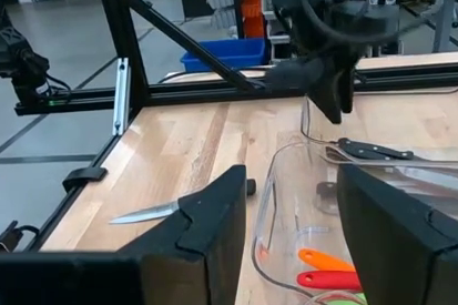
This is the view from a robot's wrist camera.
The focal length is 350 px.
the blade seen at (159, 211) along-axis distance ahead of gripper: 29.3 cm.
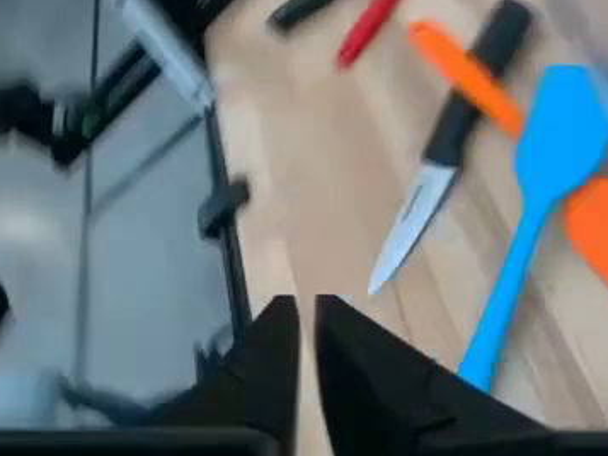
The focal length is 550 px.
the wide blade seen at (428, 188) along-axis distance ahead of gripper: 20.9 cm.
